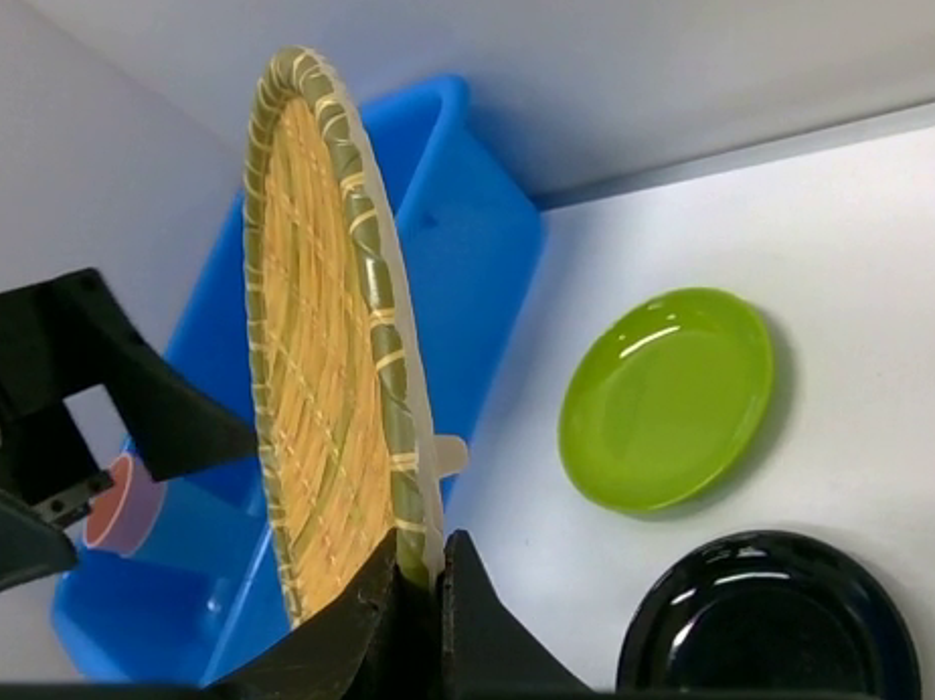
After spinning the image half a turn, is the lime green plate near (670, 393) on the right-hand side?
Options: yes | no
no
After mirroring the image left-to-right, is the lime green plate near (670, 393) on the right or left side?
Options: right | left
left
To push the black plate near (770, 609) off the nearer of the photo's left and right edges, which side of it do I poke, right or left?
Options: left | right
left
